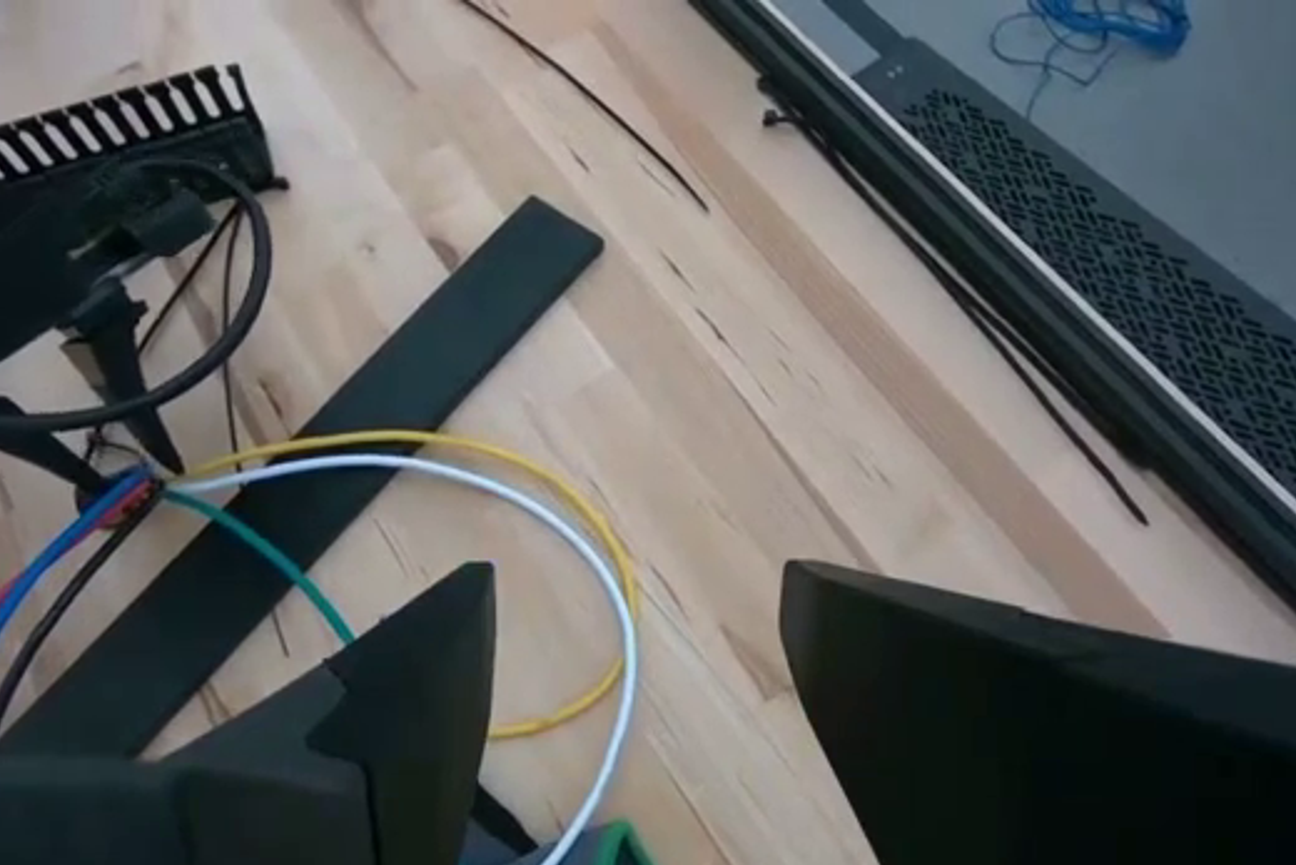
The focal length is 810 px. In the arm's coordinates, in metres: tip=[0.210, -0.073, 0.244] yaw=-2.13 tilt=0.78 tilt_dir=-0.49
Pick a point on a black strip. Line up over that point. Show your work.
Black strip: at (173, 636)
Spot straight below the gripper: (628, 744)
Gap right in the image: about -0.205 m
Gap up in the image: about 0.045 m
Image right, in the arm's axes = (cos(yaw), sin(yaw)) = (cos(-2.13), sin(-2.13)) = (-0.531, -0.848)
Image up, in the arm's axes = (-sin(yaw), cos(yaw)) = (0.848, -0.531)
Move = gap right * image right + gap up * image up = -0.205 * (-0.531, -0.848) + 0.045 * (0.848, -0.531) = (0.147, 0.150) m
Target = tip + move = (0.210, -0.073) + (0.147, 0.150) = (0.357, 0.077) m
Distance to move = sqrt(0.147^2 + 0.150^2) = 0.210 m
Lined up to begin with (within 0.02 m)? 0.210 >= 0.02, so no
